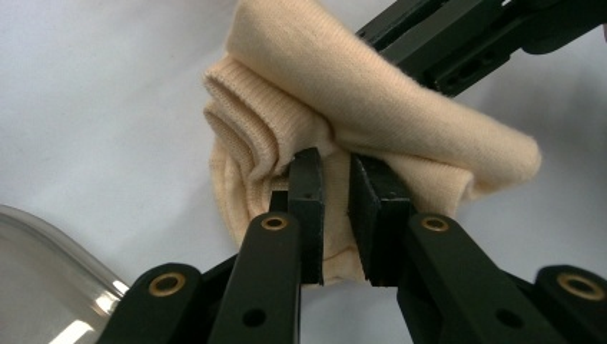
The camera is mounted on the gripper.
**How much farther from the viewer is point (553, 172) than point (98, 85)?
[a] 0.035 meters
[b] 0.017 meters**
a

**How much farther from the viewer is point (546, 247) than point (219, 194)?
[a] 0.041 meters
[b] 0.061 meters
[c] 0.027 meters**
c

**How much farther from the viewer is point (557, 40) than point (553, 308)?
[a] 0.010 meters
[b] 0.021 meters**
b

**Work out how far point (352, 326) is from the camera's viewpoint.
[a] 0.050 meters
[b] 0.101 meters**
b

